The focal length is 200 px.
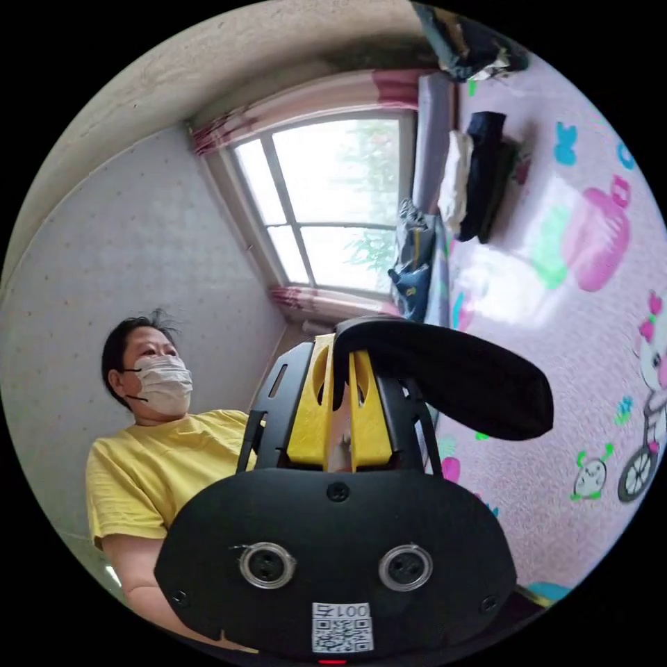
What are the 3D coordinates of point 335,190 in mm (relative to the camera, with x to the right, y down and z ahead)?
(4, -1590, 1717)

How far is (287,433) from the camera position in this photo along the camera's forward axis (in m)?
0.066

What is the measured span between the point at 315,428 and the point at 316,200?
241.3 centimetres

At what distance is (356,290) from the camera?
2.954 meters

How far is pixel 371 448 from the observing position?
61mm

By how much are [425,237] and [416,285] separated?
1.146ft

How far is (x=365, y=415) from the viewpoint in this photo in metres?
0.072

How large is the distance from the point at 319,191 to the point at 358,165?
52.7 centimetres

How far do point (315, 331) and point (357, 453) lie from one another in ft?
11.369

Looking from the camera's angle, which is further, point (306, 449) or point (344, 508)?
point (306, 449)

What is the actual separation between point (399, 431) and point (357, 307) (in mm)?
2769

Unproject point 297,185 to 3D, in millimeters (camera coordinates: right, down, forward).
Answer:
(-415, -1701, 1730)

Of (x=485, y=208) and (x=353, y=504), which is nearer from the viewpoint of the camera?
(x=353, y=504)

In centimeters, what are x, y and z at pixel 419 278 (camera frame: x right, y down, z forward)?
(58.0, -42.1, 123.4)

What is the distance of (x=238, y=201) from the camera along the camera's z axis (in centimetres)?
189.2

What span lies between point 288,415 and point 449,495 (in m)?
0.062

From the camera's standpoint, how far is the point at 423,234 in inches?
45.41

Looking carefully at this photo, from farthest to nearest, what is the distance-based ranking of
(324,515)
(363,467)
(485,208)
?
1. (485,208)
2. (363,467)
3. (324,515)

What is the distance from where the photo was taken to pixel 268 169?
1.582 meters

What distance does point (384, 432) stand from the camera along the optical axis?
2.60 inches

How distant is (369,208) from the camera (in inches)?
71.76

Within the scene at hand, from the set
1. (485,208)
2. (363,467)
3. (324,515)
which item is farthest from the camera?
(485,208)

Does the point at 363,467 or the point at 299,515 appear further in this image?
the point at 363,467
